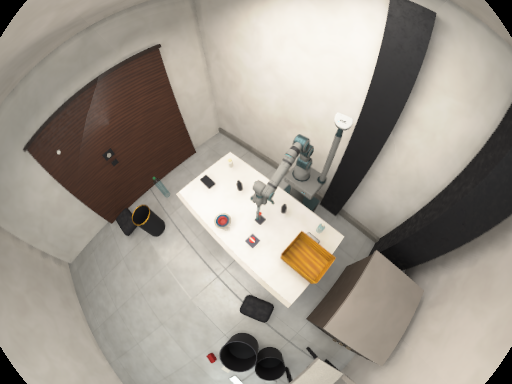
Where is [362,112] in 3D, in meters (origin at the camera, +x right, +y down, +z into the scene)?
(0.856, -0.639, 1.176)

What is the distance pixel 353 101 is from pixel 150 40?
8.067 ft

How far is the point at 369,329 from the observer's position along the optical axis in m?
0.983

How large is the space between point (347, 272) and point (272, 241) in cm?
108.7

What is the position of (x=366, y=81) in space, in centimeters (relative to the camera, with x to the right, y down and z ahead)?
(87.1, -87.1, 104.6)

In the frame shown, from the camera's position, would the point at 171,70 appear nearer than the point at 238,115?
Yes

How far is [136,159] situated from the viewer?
2.298 meters

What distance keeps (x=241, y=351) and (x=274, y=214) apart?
168.2 centimetres

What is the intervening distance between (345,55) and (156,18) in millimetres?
2239

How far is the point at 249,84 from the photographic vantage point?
6.647ft

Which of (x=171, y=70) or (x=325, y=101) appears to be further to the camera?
(x=171, y=70)

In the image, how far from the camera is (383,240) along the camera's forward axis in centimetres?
186.2

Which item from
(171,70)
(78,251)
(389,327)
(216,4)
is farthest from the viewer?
(78,251)

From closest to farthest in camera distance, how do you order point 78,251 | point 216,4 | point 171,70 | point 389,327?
point 389,327, point 216,4, point 171,70, point 78,251

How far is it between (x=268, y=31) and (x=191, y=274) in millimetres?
2912

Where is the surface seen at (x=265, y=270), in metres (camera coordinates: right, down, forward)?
(0.078, 0.642, 1.379)

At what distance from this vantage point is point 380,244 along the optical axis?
1.876 m

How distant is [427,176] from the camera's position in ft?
3.534

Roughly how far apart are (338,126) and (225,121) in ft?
8.258

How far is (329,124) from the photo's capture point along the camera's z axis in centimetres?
163.2

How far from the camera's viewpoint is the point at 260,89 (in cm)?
196.6

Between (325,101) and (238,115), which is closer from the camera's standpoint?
(325,101)

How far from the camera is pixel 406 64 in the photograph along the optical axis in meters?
0.651
